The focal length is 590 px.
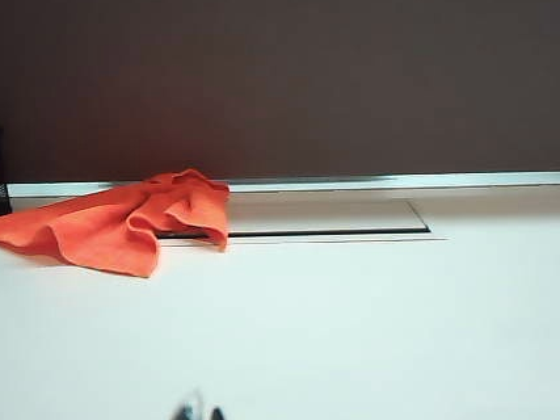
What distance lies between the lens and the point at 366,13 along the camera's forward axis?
0.65 m

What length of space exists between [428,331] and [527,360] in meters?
0.07

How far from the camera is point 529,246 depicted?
0.60 meters

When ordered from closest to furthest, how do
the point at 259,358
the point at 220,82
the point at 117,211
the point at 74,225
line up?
the point at 259,358, the point at 74,225, the point at 117,211, the point at 220,82

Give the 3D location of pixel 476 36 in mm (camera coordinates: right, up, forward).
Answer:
(217, 193, 665)

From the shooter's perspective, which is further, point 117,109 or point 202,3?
point 117,109

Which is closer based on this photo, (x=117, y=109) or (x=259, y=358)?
(x=259, y=358)

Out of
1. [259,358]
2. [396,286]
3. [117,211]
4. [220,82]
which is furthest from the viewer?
[220,82]

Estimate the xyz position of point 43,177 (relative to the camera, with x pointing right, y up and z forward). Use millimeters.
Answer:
(-283, 39, 704)

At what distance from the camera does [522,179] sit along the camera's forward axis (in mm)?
780

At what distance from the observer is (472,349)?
439mm

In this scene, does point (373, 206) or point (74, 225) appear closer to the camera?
point (74, 225)

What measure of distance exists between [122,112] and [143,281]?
237 mm

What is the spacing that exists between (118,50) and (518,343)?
19.13 inches

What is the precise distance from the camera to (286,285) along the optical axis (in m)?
0.52

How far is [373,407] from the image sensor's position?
1.246ft

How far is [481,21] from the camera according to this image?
65.9 cm

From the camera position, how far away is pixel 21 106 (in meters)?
0.67

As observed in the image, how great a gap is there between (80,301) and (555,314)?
1.260 feet

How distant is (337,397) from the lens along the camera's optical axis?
389 mm

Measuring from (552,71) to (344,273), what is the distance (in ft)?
1.19

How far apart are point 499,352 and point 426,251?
0.17 m

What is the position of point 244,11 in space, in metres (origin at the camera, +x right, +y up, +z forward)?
(-0.038, 0.214, 0.636)
